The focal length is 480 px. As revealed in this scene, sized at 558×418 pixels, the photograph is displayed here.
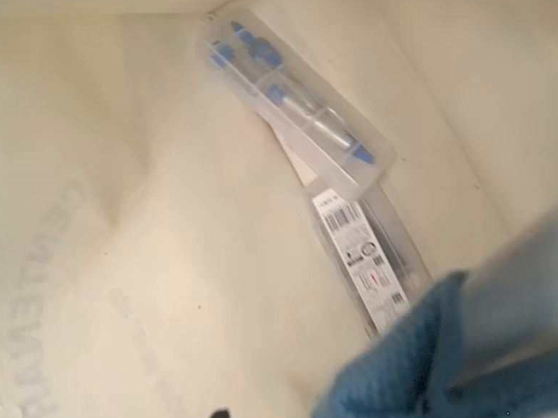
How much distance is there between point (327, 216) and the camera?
0.978ft

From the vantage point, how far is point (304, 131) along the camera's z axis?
27.9cm

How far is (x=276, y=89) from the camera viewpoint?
276mm

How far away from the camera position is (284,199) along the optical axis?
0.293 m

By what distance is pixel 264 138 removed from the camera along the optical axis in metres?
0.273

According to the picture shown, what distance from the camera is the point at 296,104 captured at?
0.273 m

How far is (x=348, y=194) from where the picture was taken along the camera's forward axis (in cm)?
29.0

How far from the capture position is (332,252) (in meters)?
0.297

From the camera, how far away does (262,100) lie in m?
0.278
